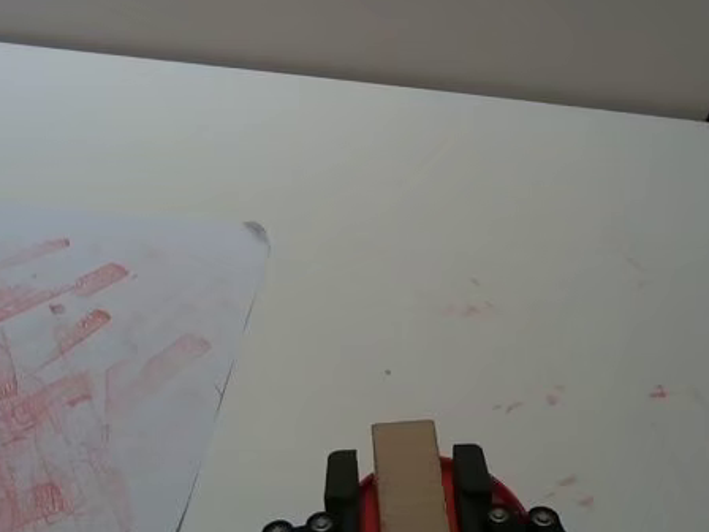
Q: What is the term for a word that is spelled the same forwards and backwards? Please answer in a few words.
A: A palindrome
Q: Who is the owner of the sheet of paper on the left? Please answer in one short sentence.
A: The photo does not show who owns the paper.
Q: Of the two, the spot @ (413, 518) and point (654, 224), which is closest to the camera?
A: The nearer one is the spot @ (413, 518).
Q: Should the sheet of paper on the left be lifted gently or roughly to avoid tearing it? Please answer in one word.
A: Gently
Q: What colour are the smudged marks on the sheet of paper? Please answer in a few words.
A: Red or pinkish red
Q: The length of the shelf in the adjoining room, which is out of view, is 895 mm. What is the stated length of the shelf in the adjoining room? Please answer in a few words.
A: 895 mm
